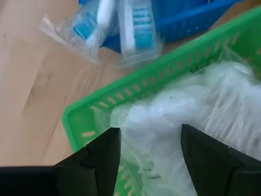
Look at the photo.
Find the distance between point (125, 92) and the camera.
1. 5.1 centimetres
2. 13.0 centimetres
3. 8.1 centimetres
2. 13.0 centimetres

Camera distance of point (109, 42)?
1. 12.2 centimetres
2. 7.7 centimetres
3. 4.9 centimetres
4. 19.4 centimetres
1. 12.2 centimetres

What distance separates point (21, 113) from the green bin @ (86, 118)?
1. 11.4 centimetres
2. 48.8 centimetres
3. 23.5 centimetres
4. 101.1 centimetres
1. 11.4 centimetres

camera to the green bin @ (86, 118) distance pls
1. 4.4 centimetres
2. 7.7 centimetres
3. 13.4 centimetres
3. 13.4 centimetres

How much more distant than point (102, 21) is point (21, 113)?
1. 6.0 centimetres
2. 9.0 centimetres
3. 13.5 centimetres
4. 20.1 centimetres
2. 9.0 centimetres

